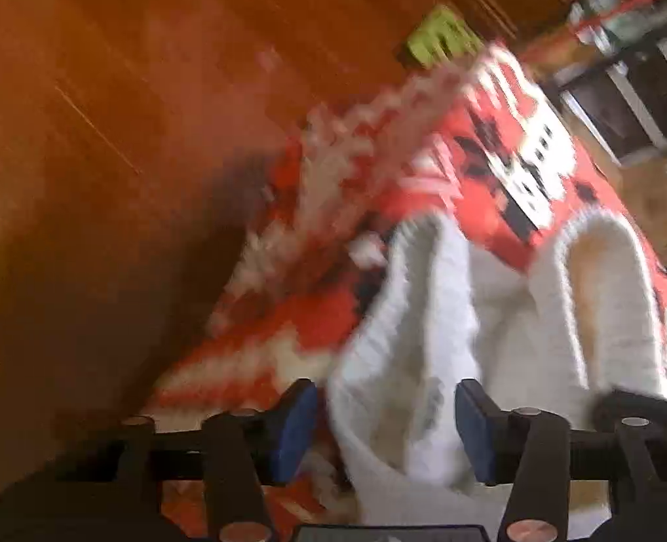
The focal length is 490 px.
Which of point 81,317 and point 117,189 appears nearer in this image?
point 81,317

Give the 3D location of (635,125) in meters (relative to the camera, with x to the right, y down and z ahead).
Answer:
(1.048, -0.526, 1.430)

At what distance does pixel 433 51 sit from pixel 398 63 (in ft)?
0.29

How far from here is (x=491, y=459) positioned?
0.09 m

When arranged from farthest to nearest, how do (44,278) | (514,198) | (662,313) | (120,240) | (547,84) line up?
1. (547,84)
2. (120,240)
3. (44,278)
4. (662,313)
5. (514,198)

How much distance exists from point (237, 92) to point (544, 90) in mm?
902

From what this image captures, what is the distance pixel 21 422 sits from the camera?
0.51 metres

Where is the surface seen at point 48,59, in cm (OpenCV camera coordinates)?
(-47.5, -33.9, 64.3)

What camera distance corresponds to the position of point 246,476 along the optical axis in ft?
0.24

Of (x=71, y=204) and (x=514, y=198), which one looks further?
(x=71, y=204)

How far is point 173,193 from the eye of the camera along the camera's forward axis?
0.71 m

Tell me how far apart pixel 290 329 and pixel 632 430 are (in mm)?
138

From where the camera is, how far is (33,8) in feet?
2.09

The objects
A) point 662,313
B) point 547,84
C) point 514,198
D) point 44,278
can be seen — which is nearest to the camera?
point 514,198

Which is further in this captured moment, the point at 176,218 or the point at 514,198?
the point at 176,218

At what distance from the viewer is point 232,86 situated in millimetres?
819

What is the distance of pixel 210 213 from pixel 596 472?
0.71 m

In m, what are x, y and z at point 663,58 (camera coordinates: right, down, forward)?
(1.040, -0.702, 1.201)

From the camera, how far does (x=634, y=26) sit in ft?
3.31

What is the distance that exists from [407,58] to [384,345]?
103.3 cm

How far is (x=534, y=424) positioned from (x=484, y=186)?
0.20 m

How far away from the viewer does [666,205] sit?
4.349ft

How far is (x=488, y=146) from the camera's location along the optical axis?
0.909 feet
